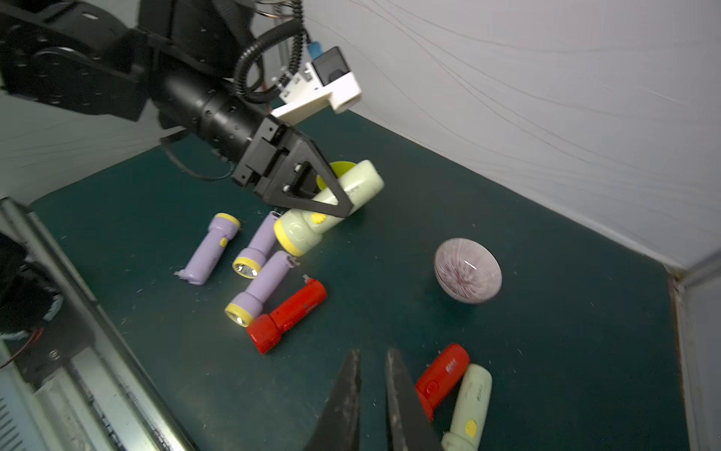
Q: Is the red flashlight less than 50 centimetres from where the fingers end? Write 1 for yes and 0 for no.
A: 1
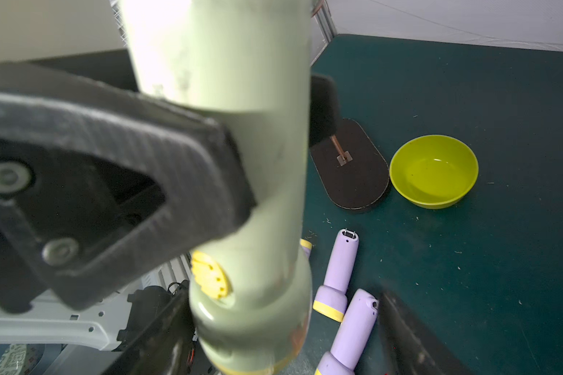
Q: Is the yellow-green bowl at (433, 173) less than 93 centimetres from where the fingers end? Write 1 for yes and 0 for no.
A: 1
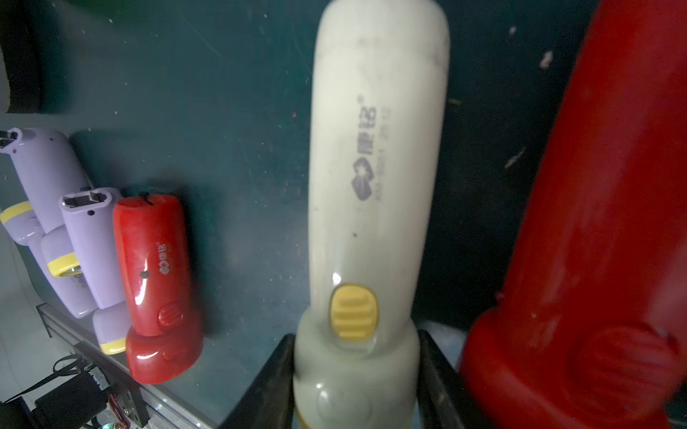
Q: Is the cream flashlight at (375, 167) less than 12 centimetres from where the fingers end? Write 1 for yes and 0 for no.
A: 1
